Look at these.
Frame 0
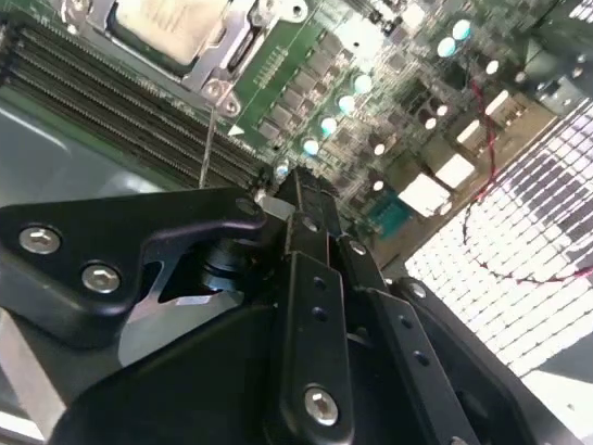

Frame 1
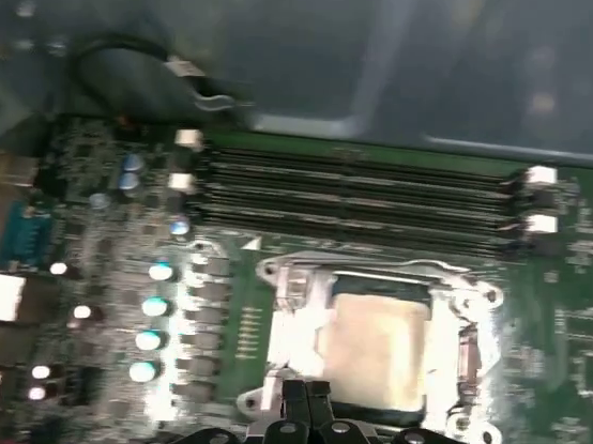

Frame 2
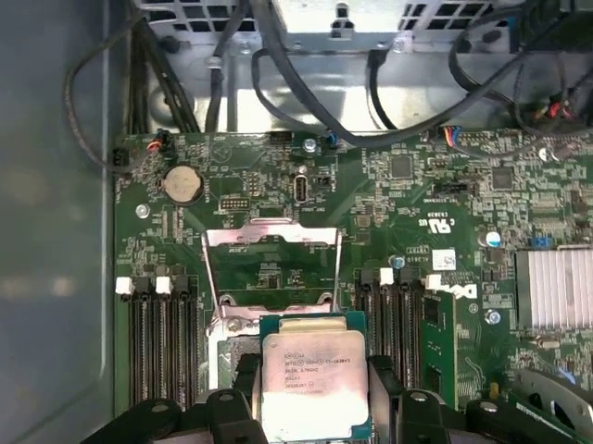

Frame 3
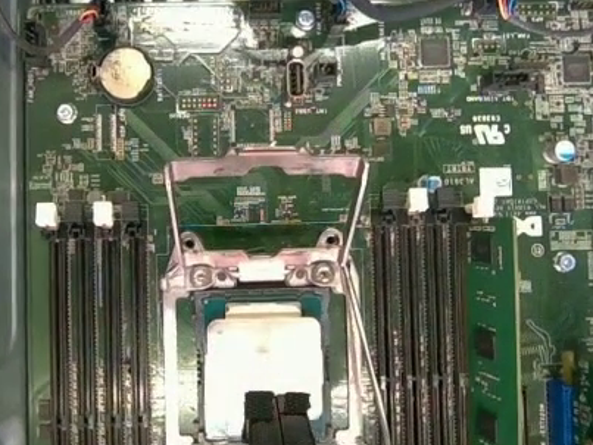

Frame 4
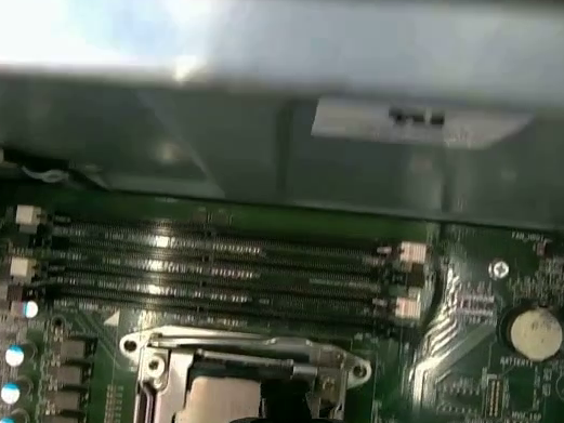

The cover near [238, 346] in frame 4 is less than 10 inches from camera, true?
yes
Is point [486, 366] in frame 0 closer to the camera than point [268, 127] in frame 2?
yes
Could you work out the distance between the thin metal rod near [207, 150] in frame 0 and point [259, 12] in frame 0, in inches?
about 2.9 inches
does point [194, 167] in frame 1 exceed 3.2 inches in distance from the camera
yes
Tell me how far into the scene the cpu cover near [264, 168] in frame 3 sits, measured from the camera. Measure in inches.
about 9.0 inches
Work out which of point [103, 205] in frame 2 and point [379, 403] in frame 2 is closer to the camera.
point [379, 403] in frame 2
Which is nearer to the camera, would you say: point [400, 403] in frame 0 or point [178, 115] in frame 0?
point [400, 403] in frame 0
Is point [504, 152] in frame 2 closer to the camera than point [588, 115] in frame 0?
no
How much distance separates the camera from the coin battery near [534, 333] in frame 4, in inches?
about 6.7 inches
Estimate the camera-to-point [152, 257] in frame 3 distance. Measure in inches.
about 8.8 inches
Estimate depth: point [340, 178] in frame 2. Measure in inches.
about 8.2 inches
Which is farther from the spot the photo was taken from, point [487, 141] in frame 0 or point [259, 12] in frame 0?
point [487, 141] in frame 0
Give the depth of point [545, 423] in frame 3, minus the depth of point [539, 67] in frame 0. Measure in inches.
1.3 inches
